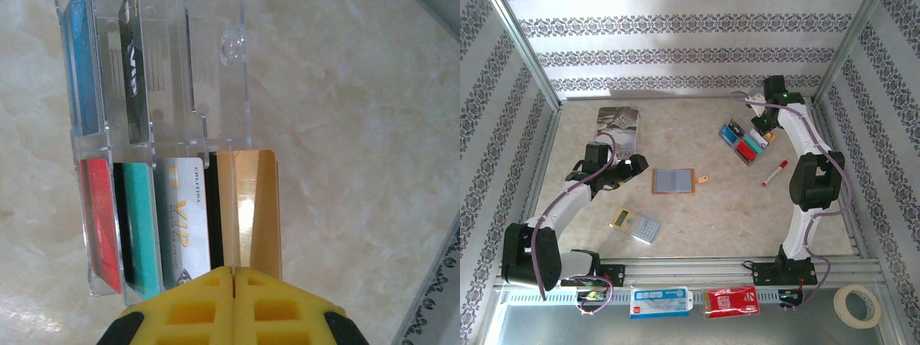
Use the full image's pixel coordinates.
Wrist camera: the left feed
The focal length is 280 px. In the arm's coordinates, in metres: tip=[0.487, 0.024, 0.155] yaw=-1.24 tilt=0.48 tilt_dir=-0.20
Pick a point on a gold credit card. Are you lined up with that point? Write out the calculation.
Gold credit card: at (251, 208)
Where the gripper would land: (204, 240)
Error right in the picture ≈ 0.020 m
Error up in the picture ≈ 0.018 m
Picture right, in the arm's axes = (cos(yaw), sin(yaw)) = (cos(-1.24), sin(-1.24)) = (0.325, -0.946)
Picture up, in the arm's axes = (-sin(yaw), cos(yaw)) = (0.946, 0.325)
Move = error right × picture right + error up × picture up = 0.020 × (0.325, -0.946) + 0.018 × (0.946, 0.325) = (0.024, -0.013) m
New position = tip + move = (0.487, 0.024) + (0.024, -0.013) = (0.511, 0.011) m
Distance to move = √(0.024² + (-0.013)²) = 0.027 m
Lined up (within 0.02 m)? 0.027 ≥ 0.02, so no
